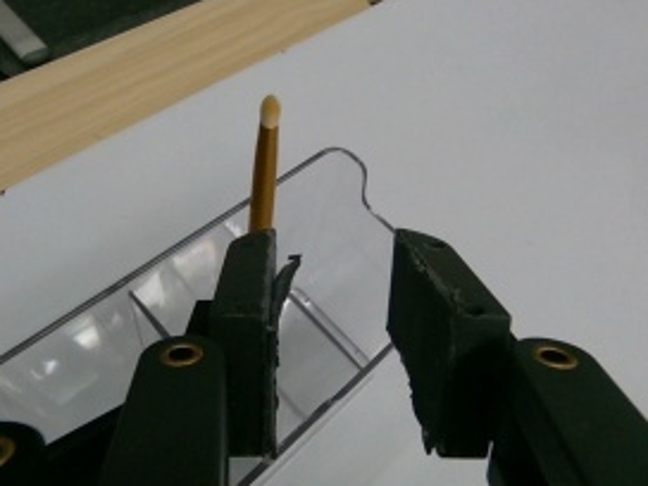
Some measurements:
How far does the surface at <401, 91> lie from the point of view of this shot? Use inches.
~13.8 in
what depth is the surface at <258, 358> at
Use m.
~0.076 m
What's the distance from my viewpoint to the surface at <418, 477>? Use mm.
~220 mm
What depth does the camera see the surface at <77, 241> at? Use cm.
~24.6 cm
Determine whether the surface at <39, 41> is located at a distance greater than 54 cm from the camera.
yes
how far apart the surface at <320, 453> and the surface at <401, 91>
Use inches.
~9.4 in
